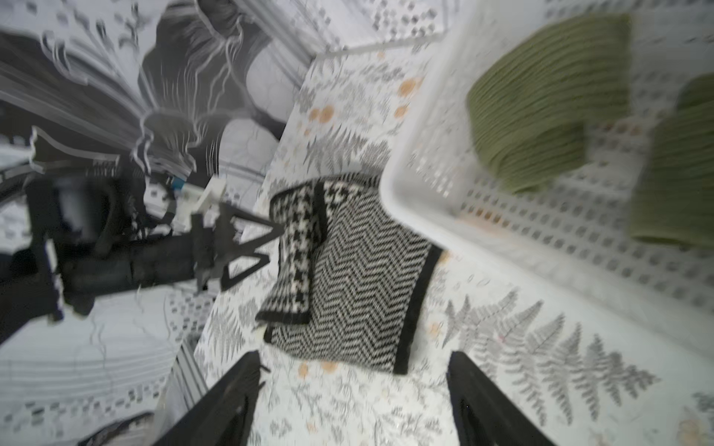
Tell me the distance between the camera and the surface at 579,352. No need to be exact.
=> 8 inches.
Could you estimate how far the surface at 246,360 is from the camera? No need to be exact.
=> 3 inches.
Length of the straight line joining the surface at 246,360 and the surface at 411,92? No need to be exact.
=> 16 inches.
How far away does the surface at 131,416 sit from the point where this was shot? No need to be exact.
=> 24 inches.
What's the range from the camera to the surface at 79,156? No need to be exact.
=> 17 inches.
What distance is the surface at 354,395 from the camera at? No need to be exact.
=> 13 inches.
